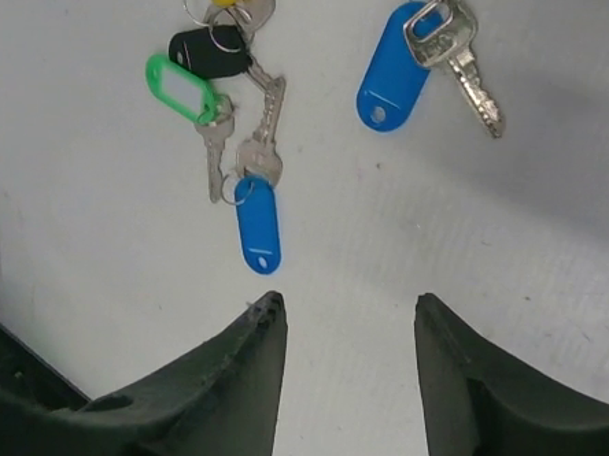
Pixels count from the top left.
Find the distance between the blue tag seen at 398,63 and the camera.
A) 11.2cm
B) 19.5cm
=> B
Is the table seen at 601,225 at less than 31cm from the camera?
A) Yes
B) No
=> A
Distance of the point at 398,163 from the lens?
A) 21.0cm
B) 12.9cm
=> A
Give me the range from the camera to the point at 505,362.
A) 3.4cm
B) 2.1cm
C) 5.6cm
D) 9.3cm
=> D
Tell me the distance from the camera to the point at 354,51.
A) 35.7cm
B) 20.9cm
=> B
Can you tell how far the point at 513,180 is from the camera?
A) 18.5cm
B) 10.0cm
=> A
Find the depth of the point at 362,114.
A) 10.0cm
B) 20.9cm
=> B
